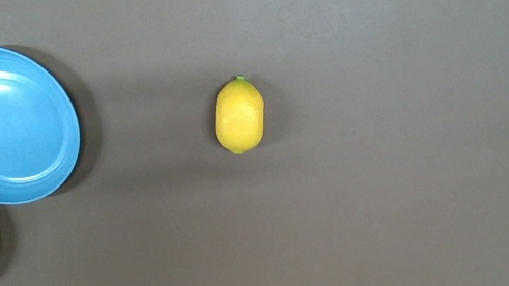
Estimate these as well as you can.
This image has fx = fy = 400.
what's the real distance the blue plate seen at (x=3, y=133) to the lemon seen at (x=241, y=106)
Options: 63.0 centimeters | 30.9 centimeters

30.9 centimeters

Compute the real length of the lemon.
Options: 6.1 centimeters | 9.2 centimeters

9.2 centimeters

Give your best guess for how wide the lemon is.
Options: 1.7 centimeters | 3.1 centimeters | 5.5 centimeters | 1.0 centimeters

5.5 centimeters

